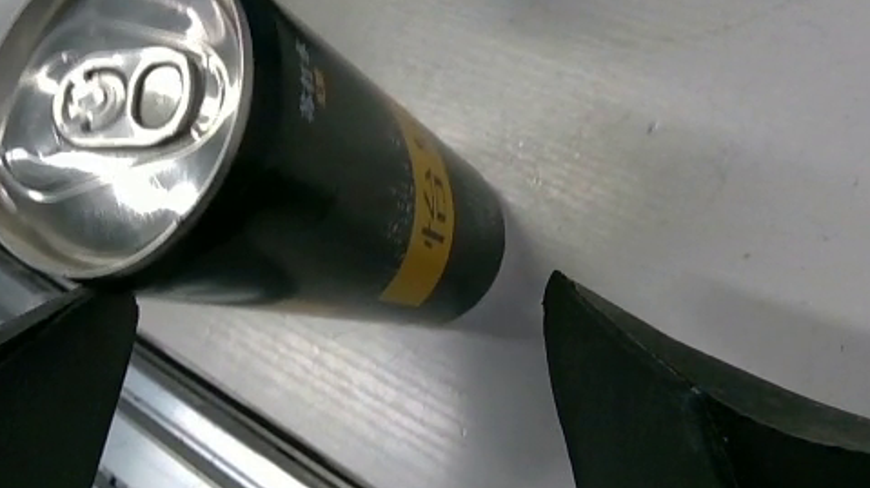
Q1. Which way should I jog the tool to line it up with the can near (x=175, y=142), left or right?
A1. Left

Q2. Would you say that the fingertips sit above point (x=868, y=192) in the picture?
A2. No

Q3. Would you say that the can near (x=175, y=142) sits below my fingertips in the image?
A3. No

